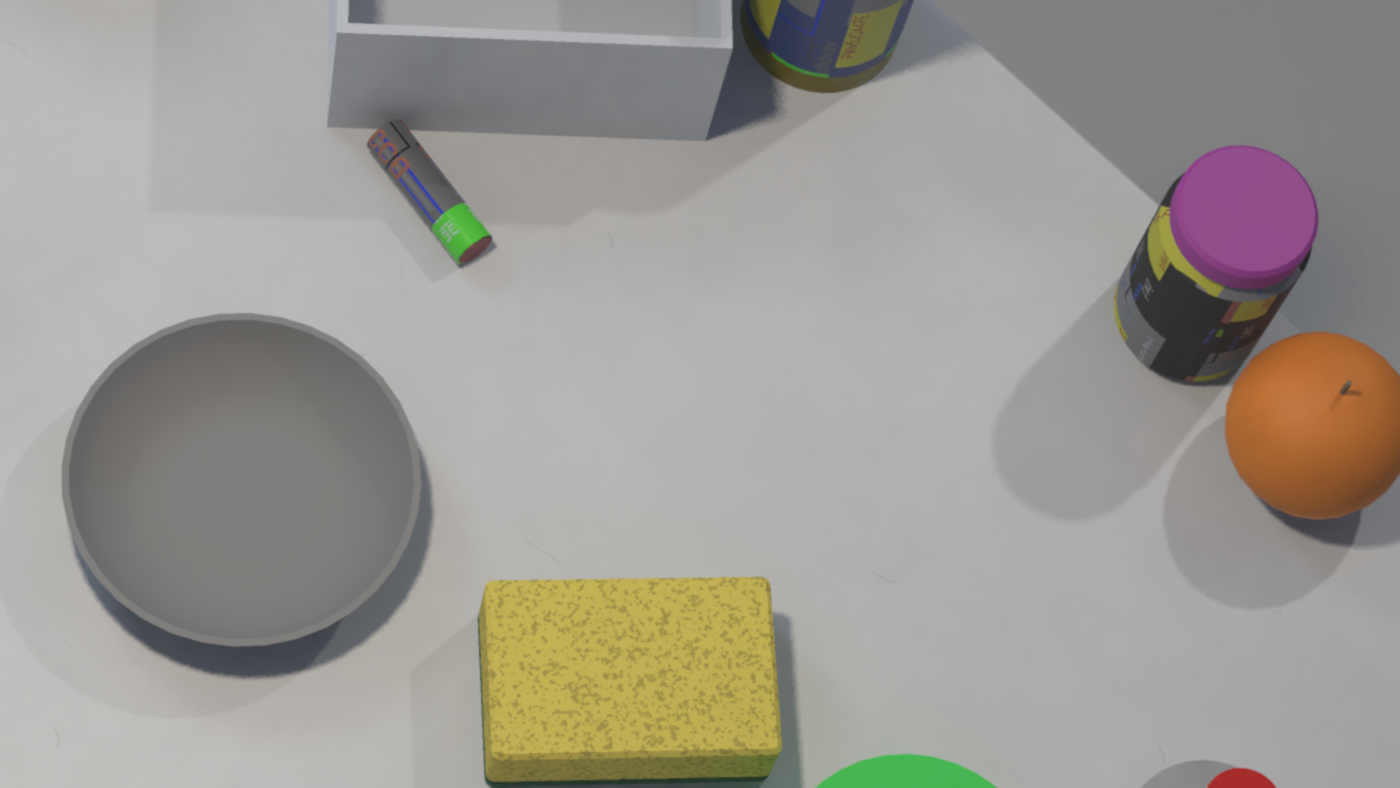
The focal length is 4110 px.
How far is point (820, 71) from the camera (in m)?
1.749
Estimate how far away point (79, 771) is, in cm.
161.1
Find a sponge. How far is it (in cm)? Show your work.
Location: (628, 681)
Edge pixels: (480, 684), (776, 677)
Size in pixels = sqrt((776 - 480)^2 + (684 - 677)^2) = 296 px
True size ≈ 11.7 cm
Depth = focal length * true size / size in pixels = 4110 * 11.7 / 296 = 162.5 cm
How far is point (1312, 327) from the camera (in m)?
2.544
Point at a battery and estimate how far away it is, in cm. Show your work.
Location: (429, 191)
Edge pixels: (380, 128), (478, 254)
Size in pixels = sqrt((478 - 380)^2 + (254 - 128)^2) = 160 px
True size ≈ 6.8 cm
Depth = focal length * true size / size in pixels = 4110 * 6.8 / 160 = 174.7 cm
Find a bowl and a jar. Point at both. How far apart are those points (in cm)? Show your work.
Bowl: pixel (241, 479), depth ≈ 166.2 cm
Jar: pixel (1216, 263), depth ≈ 163.9 cm
Gap in the image plane ≈ 40.0 cm
Depth gap = 166.2 - 163.9 = 2.3 cm
Total distance = sqrt(gap in the image plane^2 + depth gap^2) = sqrt(40.0^2 + 2.3^2) = 40.1 cm
